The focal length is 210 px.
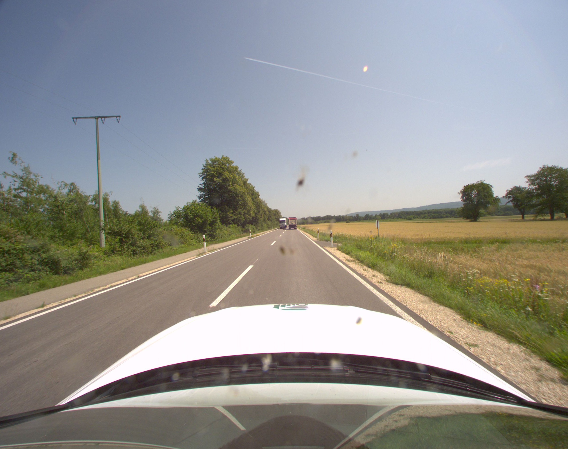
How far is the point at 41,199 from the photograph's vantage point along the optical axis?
24.6 m

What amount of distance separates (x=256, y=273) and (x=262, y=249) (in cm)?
684

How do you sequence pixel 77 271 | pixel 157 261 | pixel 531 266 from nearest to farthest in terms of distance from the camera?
pixel 531 266 < pixel 77 271 < pixel 157 261

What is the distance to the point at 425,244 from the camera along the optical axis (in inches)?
627

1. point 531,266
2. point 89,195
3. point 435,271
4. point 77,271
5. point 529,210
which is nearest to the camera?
point 435,271

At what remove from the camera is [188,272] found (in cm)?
738

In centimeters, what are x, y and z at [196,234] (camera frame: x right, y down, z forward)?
(-1015, 124, 2362)

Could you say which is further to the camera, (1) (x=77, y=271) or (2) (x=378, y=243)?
(2) (x=378, y=243)

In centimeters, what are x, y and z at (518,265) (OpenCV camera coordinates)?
(871, 158, 801)

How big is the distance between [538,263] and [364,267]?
19.2 feet

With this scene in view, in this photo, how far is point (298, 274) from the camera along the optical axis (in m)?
6.40

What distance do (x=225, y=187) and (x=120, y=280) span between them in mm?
35798

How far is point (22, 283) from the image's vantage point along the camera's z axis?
7.02m

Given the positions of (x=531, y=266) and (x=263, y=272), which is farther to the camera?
(x=531, y=266)

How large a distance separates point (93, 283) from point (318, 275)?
792cm

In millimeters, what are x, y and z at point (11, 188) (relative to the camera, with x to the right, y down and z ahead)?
(-34264, -4273, 26311)

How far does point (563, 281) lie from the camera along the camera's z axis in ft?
18.8

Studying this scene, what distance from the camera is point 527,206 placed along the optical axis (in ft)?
196

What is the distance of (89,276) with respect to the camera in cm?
885

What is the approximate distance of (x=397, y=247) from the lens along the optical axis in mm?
10722

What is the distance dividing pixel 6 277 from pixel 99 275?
2616 millimetres

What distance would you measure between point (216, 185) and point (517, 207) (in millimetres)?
98989

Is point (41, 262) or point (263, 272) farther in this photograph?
point (41, 262)
